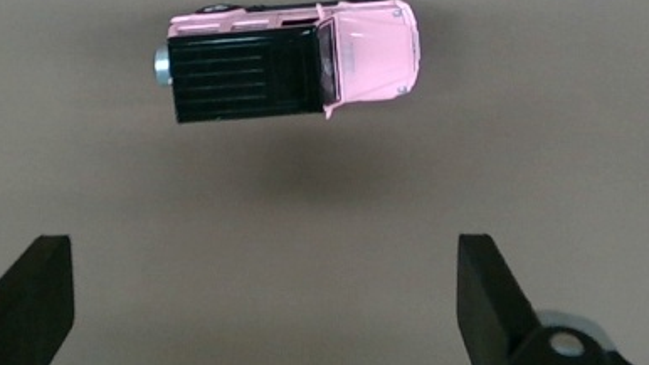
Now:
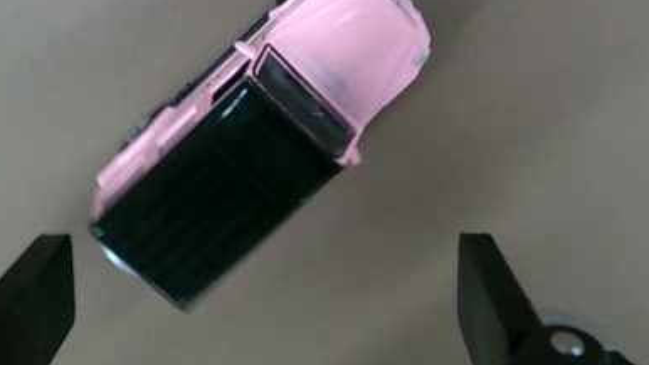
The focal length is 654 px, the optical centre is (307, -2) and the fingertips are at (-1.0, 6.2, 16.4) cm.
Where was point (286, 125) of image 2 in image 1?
[314, 67]
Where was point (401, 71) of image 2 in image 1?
[386, 88]
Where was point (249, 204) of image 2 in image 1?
[262, 93]
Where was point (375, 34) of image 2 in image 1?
[389, 57]
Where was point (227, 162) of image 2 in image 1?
[269, 62]
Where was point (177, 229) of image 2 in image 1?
[212, 76]
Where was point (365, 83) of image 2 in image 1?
[363, 79]
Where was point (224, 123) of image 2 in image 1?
[284, 40]
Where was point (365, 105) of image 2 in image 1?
[354, 91]
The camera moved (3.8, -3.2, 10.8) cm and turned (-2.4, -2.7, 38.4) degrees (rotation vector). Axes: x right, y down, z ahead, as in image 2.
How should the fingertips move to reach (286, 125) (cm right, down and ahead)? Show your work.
In image 1: (314, 67)
Lens distortion: small
With the camera's turn undone = (314, 67) rotated by (2.4, 2.7, -38.4) degrees = (375, 12)
Shift in y = 12 − 125 = -113 px
Pixels from centre = 12 − (-2) = 14 px
Depth = (focal length × move down − pixels from centre × move ahead) / shift = (654 × (-3.2) − 14 × 10.8) / (-113) = (-2092.8 − 151.2) / (-113) = -2244 / (-113) = 19.9 cm
Right of the camera = (x − centre x) × depth / focal length = (286 − 307) × 19.9 / 654 = -0.6 cm
Down from the camera = (y − centre y) × depth / focal length = (125 − (-2)) × 19.9 / 654 = 3.9 cm
From the fingertips = (right, down, depth) − fingertips = (-0.6, 3.9, 19.9) − (-1.0, 6.2, 16.4) = (0.4, -2.3, 3.5) cm
Would the fingertips close on that exact spot? no
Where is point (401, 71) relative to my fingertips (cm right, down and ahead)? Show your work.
In image 1: (386, 88)
Lens distortion: small
With the camera's turn undone = (386, 88) rotated by (2.4, 2.7, -38.4) degrees = (445, -16)
Shift in y = -16 − 71 = -87 px
Pixels from centre = -16 − (-2) = -14 px
Depth = (focal length × move down − pixels from centre × move ahead) / shift = (654 × (-3.2) − (-14) × 10.8) / (-87) = (-2092.8 − (-151.2)) / (-87) = -1941.6 / (-87) = 22.3 cm
Right of the camera = (x − centre x) × depth / focal length = (401 − 307) × 22.3 / 654 = 3.2 cm
Down from the camera = (y − centre y) × depth / focal length = (71 − (-2)) × 22.3 / 654 = 2.5 cm
From the fingertips = (right, down, depth) − fingertips = (3.2, 2.5, 22.3) − (-1.0, 6.2, 16.4) = (4.2, -3.7, 5.9) cm
Would the fingertips close on that exact spot? no
